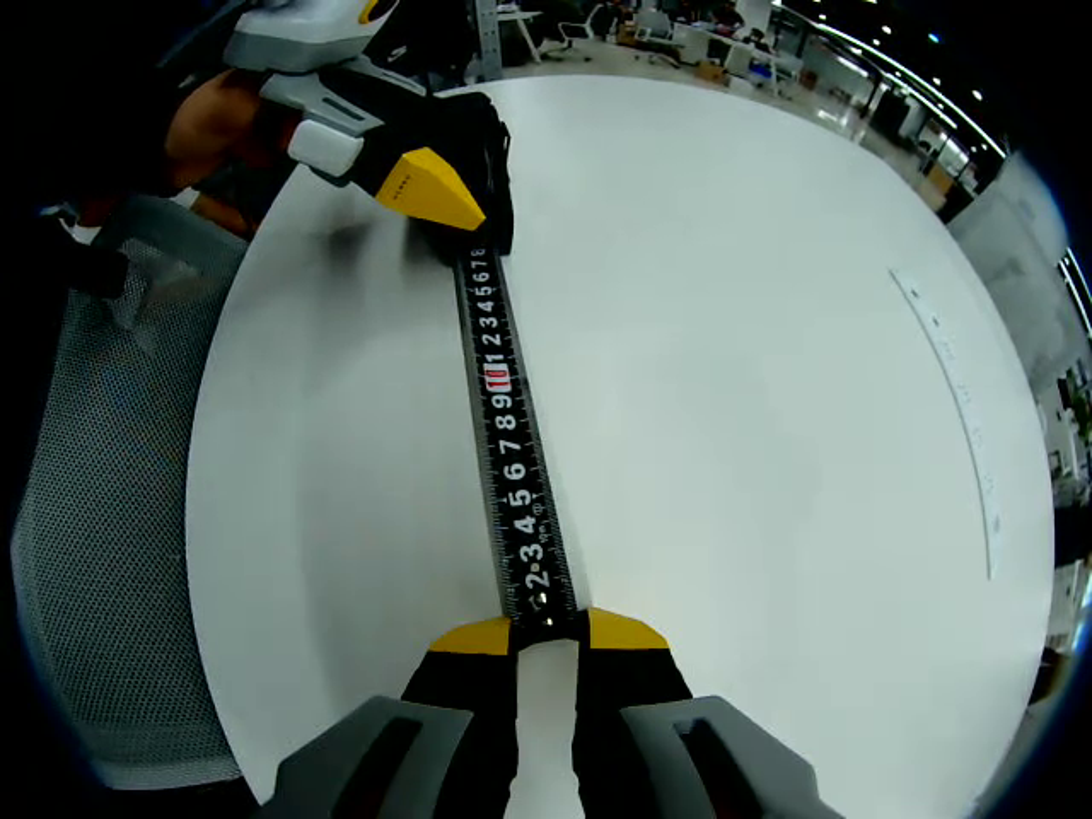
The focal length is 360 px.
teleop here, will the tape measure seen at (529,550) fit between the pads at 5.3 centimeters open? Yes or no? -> yes
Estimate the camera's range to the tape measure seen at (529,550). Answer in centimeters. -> about 11.1 centimeters
